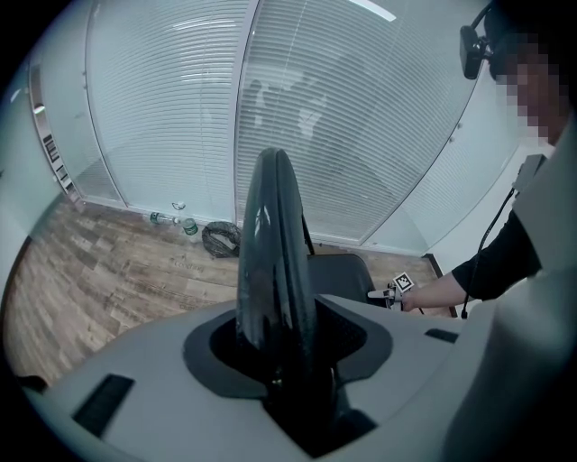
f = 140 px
[request] Give me the depth of the point at [353, 191].
[reply] It's about 80.0cm away.
[request] Say the depth of the point at [174, 300].
[reply] 64.9cm or so.
[request] How far from the camera would you say the point at [174, 134] is?
[reply] Depth: 50.5cm.
[request] Is the point at [352, 197] less than 50cm from the camera? Yes or no?
[reply] No.
[request] How far back from the lens is the point at [344, 113]?
[reply] That's 46.9cm.
[request] Find the distance between the point at [327, 243] and the camera.
[reply] I'd say 116.5cm.
[request] Say the depth of the point at [226, 160].
[reply] Its depth is about 64.7cm.
[request] If I drew a straight line from the point at [327, 243] to the point at [174, 134], how long would it be?
[reply] Somewhere around 131.0cm.
